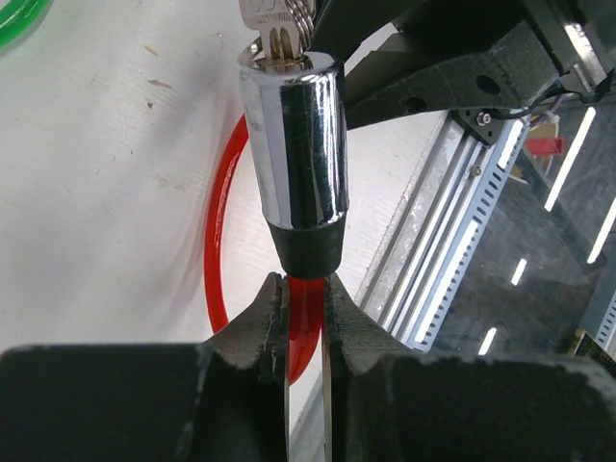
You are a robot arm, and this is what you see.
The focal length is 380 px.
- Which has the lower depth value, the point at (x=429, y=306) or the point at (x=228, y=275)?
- Looking at the point at (x=429, y=306) and the point at (x=228, y=275), the camera sits closer to the point at (x=228, y=275).
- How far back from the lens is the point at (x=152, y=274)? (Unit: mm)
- The depth of the point at (x=152, y=274) is 280 mm.
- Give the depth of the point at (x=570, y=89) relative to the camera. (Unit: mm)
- From the viewpoint of this photo, the point at (x=570, y=89) is 111 mm away.
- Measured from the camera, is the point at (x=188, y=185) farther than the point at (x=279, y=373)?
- Yes.
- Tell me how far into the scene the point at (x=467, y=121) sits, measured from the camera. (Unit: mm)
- In this image, the depth of the point at (x=467, y=121) is roughly 387 mm.
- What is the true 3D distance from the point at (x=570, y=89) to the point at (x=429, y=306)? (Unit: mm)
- The real-world distance between the point at (x=570, y=89) and the point at (x=429, y=306) is approximately 331 mm.
